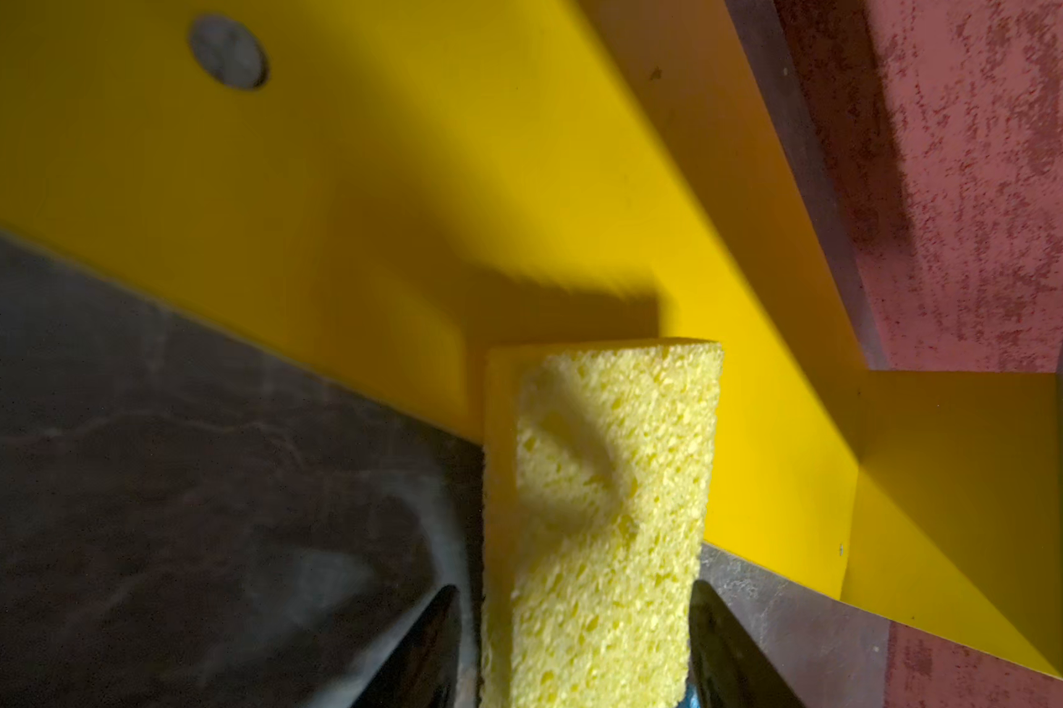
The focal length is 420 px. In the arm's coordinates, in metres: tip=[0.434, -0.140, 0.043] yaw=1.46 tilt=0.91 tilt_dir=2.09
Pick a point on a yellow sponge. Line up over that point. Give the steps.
Yellow sponge: at (598, 415)
Where the gripper would land: (564, 597)
Error right in the image: about 0.007 m
Error up in the image: about 0.040 m
Image right, in the arm's axes = (cos(yaw), sin(yaw)) = (cos(1.46), sin(1.46)) = (0.111, 0.994)
Image up, in the arm's axes = (-sin(yaw), cos(yaw)) = (-0.994, 0.111)
Move = error right * image right + error up * image up = 0.007 * (0.111, 0.994) + 0.040 * (-0.994, 0.111) = (-0.039, 0.011) m
Goal = tip + move = (0.434, -0.140) + (-0.039, 0.011) = (0.395, -0.129) m
Distance to move = sqrt((-0.039)^2 + 0.011^2) = 0.041 m
Lined up before the move (within 0.02 m)? 0.041 >= 0.02, so no
